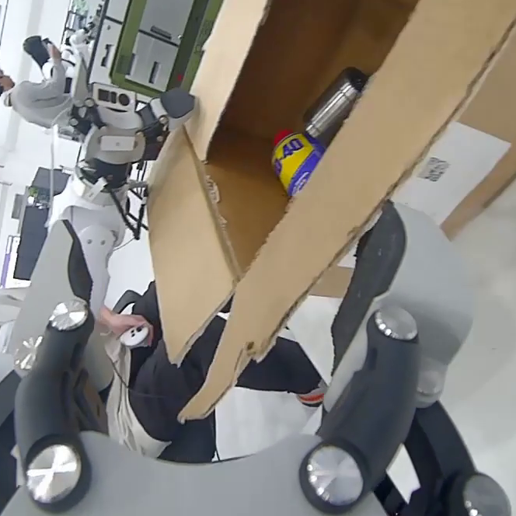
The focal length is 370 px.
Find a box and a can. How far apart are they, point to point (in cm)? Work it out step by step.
Box: pixel (423, 29), depth ≈ 17.0 cm
Can: pixel (295, 151), depth ≈ 38.6 cm
Offset across the image ≈ 2.4 cm
Depth offset = 38.6 − 17.0 = 21.6 cm
Distance = √(offset across the image² + depth offset²) = √(2.4² + 21.6²) = 21.7 cm
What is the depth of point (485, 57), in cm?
13.8
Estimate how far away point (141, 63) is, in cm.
198.5
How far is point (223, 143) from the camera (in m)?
0.479
